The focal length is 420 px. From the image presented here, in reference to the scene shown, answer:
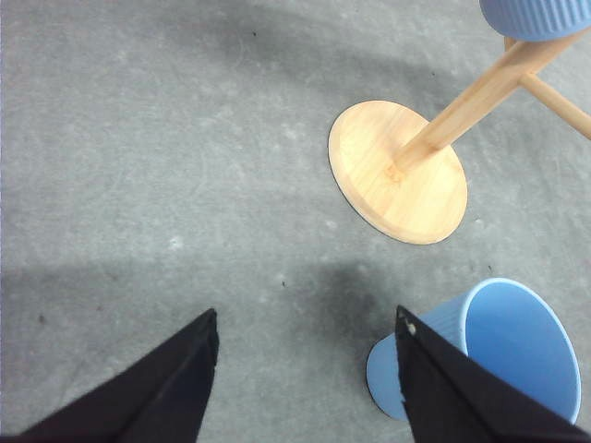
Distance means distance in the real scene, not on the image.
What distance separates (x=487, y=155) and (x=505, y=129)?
2.73 inches

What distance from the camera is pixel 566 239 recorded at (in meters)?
0.48

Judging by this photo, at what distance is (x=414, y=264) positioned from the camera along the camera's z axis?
1.200ft

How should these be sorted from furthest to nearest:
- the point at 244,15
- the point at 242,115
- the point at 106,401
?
the point at 244,15 > the point at 242,115 > the point at 106,401

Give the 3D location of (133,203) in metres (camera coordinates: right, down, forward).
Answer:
(-0.116, -0.012, 0.280)

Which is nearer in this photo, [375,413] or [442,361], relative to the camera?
[442,361]

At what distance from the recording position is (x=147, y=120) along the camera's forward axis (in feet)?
1.02

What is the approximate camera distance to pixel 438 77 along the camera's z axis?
507 millimetres

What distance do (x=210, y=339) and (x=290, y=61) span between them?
0.35 metres

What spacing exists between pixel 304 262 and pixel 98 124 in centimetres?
17.6

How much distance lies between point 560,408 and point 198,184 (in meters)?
0.26

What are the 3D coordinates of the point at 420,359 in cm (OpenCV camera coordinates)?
(2.7, 3.3, 10.1)

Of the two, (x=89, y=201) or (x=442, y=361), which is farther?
(x=89, y=201)

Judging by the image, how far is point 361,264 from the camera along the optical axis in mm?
341

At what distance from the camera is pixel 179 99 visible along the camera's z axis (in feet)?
1.09

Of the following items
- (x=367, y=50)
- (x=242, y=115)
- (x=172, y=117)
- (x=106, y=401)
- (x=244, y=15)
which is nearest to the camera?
(x=106, y=401)

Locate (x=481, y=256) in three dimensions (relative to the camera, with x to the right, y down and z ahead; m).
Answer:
(0.168, 0.034, 0.407)

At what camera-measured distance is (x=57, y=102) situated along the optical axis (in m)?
0.29

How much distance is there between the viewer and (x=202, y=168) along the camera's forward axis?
31.5 centimetres

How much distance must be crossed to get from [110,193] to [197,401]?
20.9cm

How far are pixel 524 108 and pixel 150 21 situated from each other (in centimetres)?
47.4

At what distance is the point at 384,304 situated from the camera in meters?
0.33
